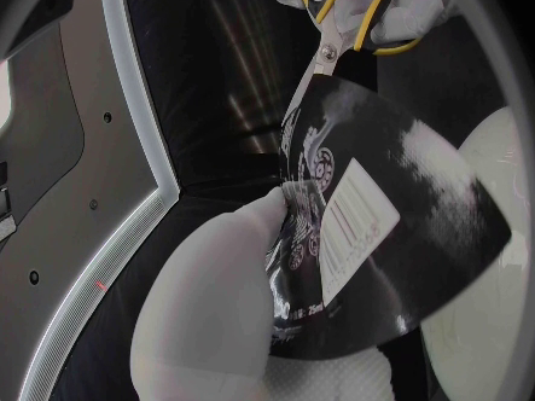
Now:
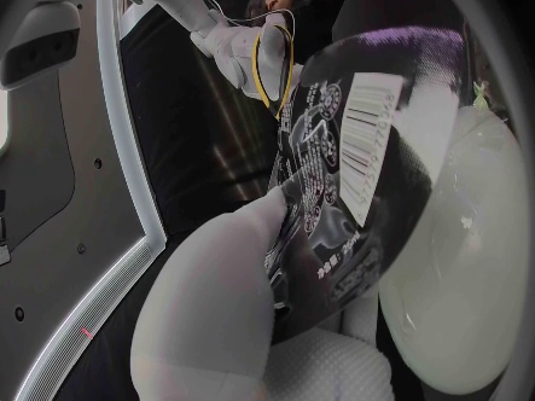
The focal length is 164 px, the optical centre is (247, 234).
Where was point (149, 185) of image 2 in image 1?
[161, 136]
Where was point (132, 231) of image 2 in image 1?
[144, 183]
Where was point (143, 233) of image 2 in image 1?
[155, 185]
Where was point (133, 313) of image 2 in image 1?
[146, 267]
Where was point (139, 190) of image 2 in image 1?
[151, 141]
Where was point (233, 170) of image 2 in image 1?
[249, 121]
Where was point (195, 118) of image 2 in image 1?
[209, 66]
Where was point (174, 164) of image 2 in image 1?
[187, 114]
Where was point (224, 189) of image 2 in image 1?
[239, 140]
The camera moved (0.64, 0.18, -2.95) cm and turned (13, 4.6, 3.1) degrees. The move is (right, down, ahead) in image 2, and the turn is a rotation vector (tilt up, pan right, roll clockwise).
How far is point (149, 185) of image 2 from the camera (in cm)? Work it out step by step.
In image 1: (161, 136)
Lens distortion: too large to triangulate
Estimated depth ~ 154.2 cm
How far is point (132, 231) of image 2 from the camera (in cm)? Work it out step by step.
In image 1: (144, 183)
Lens distortion: too large to triangulate
Estimated depth ~ 140.0 cm
